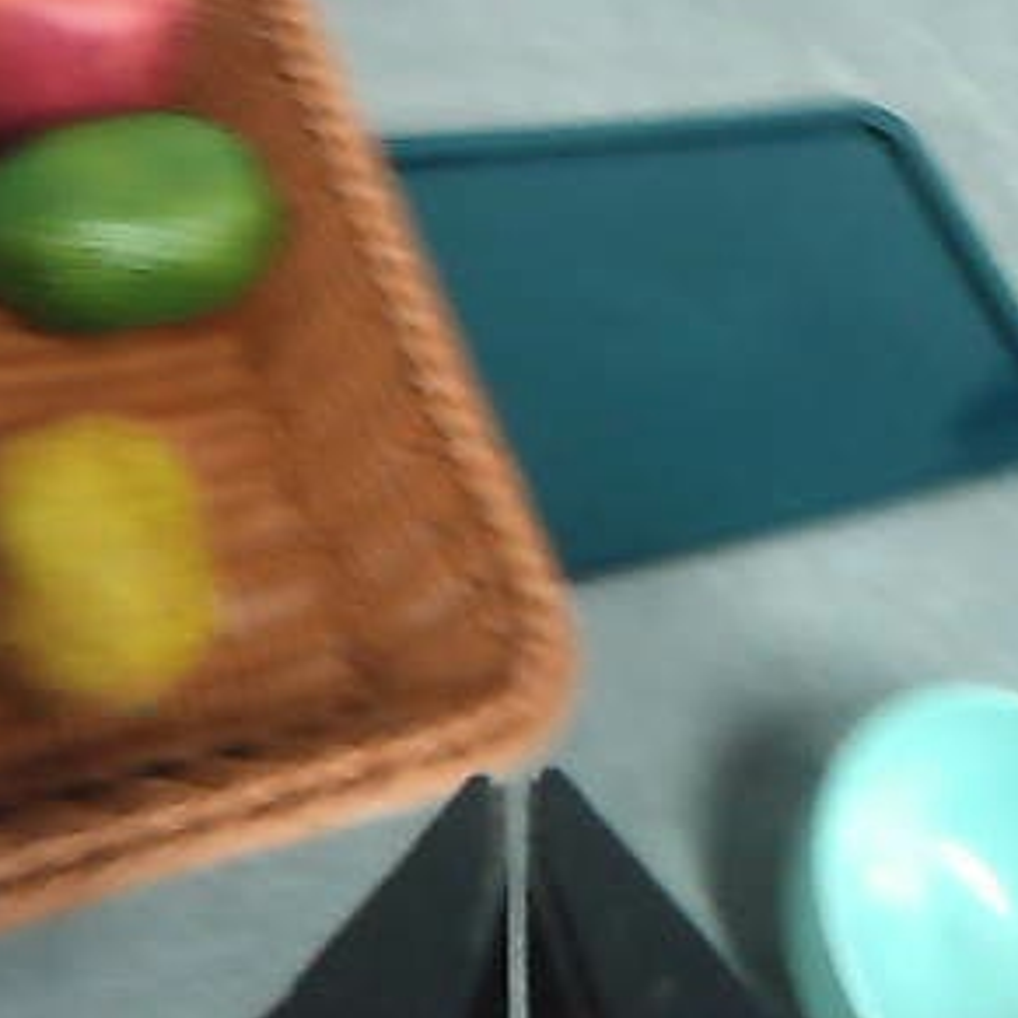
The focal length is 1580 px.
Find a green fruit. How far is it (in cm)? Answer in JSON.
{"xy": [110, 225], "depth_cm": 39.3}
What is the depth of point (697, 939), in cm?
9.5
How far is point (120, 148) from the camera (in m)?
0.401
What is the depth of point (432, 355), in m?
0.400
